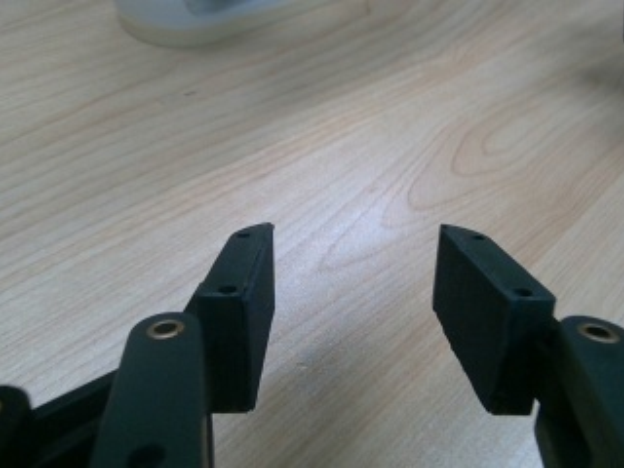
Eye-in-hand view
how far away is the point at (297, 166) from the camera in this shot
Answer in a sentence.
In this image, the depth of the point at (297, 166) is roughly 175 mm.
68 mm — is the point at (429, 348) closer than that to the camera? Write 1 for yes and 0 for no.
0
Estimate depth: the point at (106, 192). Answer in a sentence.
Along the camera's viewing axis, the point at (106, 192) is 159 mm out.
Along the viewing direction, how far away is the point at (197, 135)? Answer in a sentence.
The point at (197, 135) is at a depth of 181 mm.
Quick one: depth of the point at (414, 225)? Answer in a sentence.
The camera is separated from the point at (414, 225) by 163 mm.
